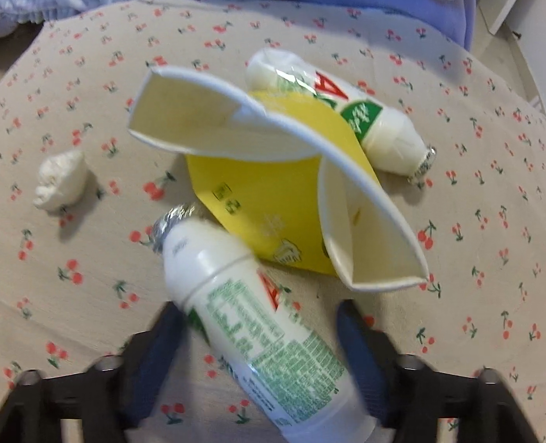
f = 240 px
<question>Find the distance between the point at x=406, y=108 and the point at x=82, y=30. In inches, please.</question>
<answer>~13.6 inches</answer>
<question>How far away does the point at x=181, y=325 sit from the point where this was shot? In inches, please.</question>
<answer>Its depth is about 3.9 inches.</answer>
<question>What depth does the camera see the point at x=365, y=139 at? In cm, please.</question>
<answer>About 11.6 centimetres from the camera.</answer>
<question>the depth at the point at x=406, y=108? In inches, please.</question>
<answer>6.6 inches from the camera.</answer>
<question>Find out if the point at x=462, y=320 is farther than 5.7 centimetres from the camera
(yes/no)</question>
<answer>yes</answer>
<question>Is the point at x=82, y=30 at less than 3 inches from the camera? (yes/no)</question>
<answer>no</answer>
